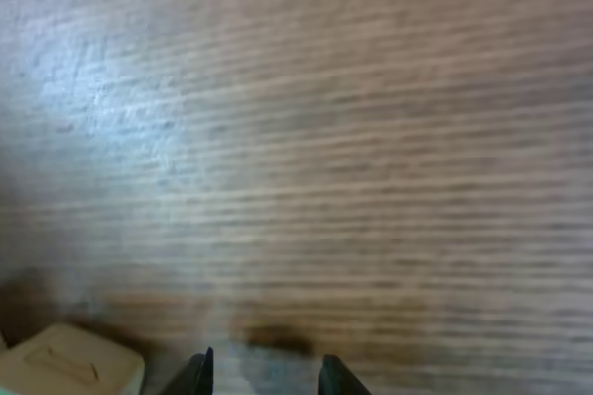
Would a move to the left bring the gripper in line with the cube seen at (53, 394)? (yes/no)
yes
